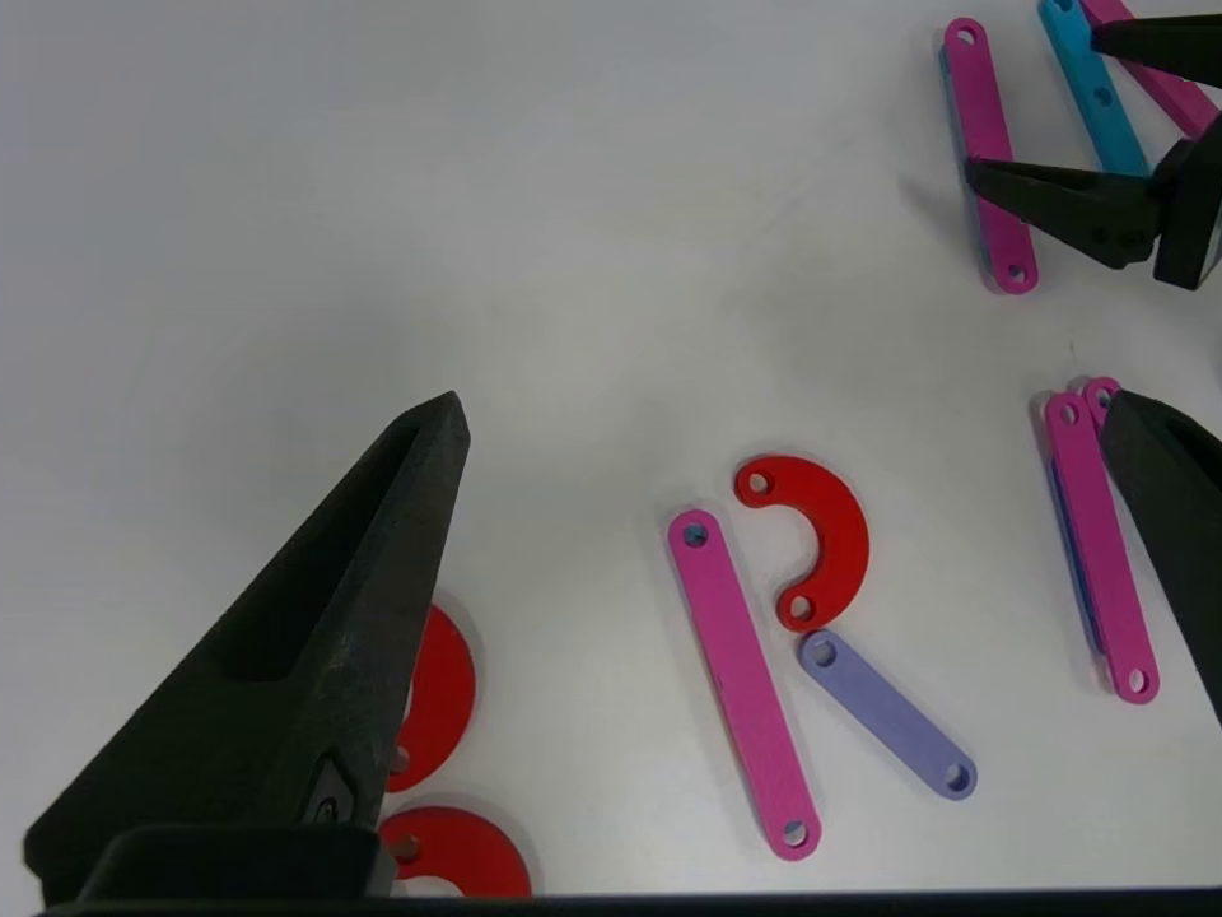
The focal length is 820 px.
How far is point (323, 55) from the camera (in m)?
0.324
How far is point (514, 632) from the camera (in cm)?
29.7
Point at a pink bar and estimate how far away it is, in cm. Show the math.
Pixel: (755, 721)
Endpoints: (687, 512), (801, 858)
Span in the image = √((801 - 687)² + (858 - 512)²) = 364 px
Actual span ≈ 13.1 cm
Depth = focal length · actual span / span in the image = 820 · 13.1 / 364 = 29.5 cm
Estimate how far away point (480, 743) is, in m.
0.288
